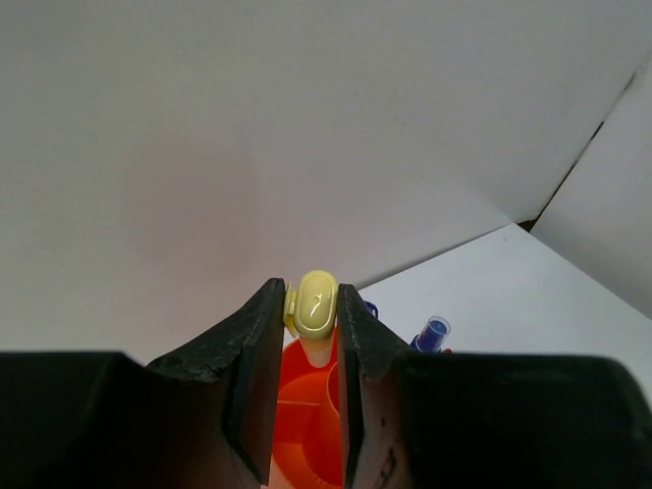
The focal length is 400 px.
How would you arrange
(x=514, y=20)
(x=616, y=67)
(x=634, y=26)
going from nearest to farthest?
(x=514, y=20)
(x=634, y=26)
(x=616, y=67)

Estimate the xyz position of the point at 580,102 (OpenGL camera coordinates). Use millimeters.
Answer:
(349, 200, -543)

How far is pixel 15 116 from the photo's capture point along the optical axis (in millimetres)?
176

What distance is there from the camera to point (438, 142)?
1.312ft

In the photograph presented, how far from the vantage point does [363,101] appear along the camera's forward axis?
30.0 centimetres

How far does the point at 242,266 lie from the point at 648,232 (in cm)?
64.1

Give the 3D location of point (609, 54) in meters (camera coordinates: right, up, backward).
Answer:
(0.357, 0.244, -0.499)

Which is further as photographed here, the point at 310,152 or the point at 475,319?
the point at 475,319

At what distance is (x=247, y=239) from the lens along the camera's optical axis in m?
0.325

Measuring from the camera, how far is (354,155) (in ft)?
1.102

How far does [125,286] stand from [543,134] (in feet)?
1.779

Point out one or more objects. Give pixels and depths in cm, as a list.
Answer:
- pale yellow stick (313, 306): 12.7 cm

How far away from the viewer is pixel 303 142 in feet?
0.955

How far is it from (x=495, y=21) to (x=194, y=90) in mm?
261

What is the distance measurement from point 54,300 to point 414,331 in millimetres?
368

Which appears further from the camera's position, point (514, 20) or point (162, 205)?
point (514, 20)

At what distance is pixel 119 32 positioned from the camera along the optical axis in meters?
0.179

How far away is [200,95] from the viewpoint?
22.1cm
